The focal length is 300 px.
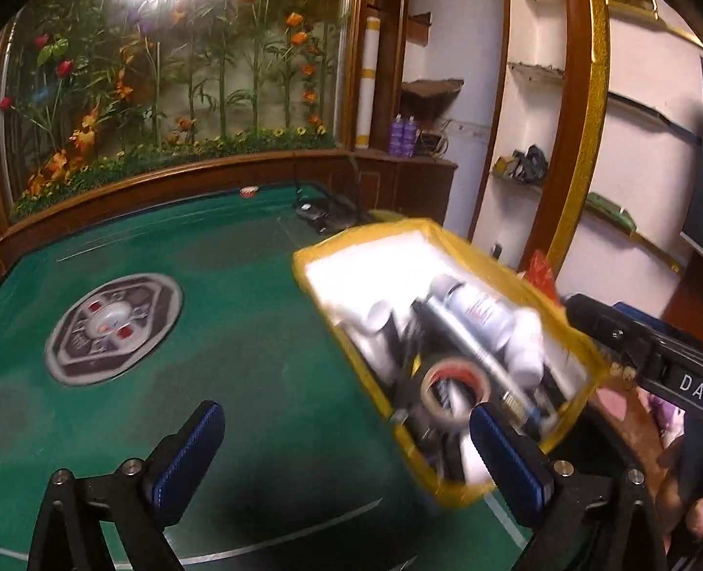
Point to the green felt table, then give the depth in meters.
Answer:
(206, 369), 0.227 meters

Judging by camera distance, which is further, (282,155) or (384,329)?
(282,155)

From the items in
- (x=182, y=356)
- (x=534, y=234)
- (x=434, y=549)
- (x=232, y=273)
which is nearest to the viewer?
(x=434, y=549)

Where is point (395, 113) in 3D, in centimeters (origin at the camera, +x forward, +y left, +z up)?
(138.1, -23.2, 91.5)

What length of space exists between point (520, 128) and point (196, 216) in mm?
1285

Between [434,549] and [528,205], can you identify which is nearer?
[434,549]

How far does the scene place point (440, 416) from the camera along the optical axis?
6.69 inches

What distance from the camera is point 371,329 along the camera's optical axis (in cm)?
27.3

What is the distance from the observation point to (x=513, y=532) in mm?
125

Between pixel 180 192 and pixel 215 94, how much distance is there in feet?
1.57

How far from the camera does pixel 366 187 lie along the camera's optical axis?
4.855 ft

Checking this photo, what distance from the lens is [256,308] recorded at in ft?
0.99

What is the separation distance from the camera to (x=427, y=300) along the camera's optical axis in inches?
9.81

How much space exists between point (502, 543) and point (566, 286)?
48.91 inches

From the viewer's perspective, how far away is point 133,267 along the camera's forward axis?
358 mm

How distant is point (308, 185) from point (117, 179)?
991 mm

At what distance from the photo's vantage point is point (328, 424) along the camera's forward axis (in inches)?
7.80

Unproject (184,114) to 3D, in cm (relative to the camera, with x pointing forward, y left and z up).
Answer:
(101.8, 72.4, 78.4)
